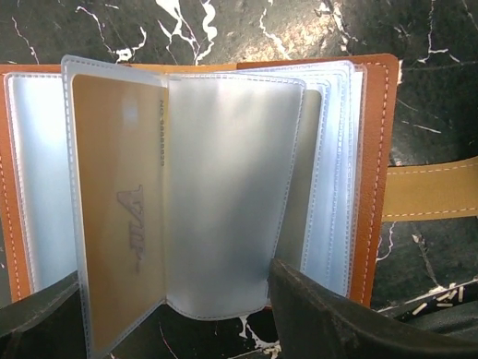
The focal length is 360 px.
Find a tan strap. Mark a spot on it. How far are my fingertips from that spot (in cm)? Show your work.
Where the fingertips would meet: pixel (189, 268), depth ≈ 14.9 cm
Tan strap: pixel (454, 189), depth ≈ 13.4 cm
Ahead = object depth − fingertip depth = 13.4 − 14.9 = -1.5 cm
Right of the fingertips ≈ 10.0 cm
Down from the fingertips ≈ -3.1 cm
Total distance = √(ahead² + right² + down²) = √((-1.5)² + 10.0² + (-3.1)²) = 10.6 cm
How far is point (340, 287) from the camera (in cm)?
14.4
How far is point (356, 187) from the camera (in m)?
0.14
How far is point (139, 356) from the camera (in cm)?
19.0
